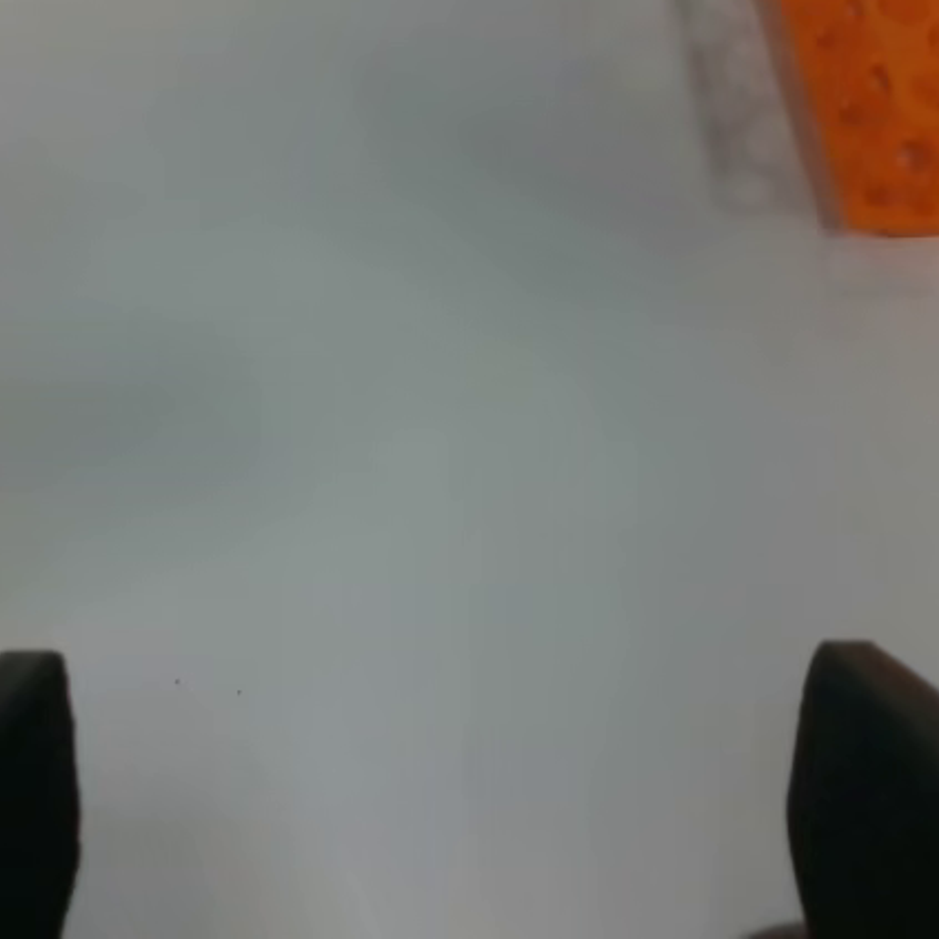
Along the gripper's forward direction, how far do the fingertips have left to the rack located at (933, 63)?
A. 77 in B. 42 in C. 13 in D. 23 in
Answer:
C.
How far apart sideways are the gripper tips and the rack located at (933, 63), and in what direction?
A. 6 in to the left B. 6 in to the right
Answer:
B.
